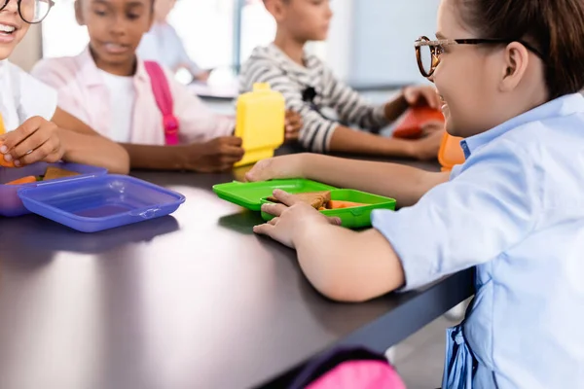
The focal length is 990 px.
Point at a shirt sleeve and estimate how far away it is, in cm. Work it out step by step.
Pixel: (465, 217)
Edges: (399, 258), (535, 170)
Size in pixels = √((535 - 399)² + (258 - 170)²) = 162 px
True size ≈ 14.9 cm
Distance from the camera = focal length · true size / size in pixels = 990 · 14.9 / 162 = 91.1 cm
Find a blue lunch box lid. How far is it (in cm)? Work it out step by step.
Pixel: (99, 200)
Edges: (19, 196), (183, 200)
Size in pixels = √((183 - 19)² + (200 - 196)²) = 164 px
True size ≈ 18.6 cm
Distance from the camera = focal length · true size / size in pixels = 990 · 18.6 / 164 = 112.3 cm
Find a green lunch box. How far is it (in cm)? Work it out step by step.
Pixel: (299, 187)
Edges: (213, 187), (394, 208)
Size in pixels = √((394 - 213)² + (208 - 187)²) = 182 px
True size ≈ 21.2 cm
Distance from the camera = focal length · true size / size in pixels = 990 · 21.2 / 182 = 115.3 cm
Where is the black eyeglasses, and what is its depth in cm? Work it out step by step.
Pixel: (437, 50)
Edges: (416, 54), (540, 52)
Size in pixels = √((540 - 416)² + (54 - 52)²) = 124 px
True size ≈ 13.8 cm
Distance from the camera = focal length · true size / size in pixels = 990 · 13.8 / 124 = 110.2 cm
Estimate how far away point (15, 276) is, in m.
0.91
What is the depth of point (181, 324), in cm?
84.0
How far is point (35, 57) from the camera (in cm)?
152.2
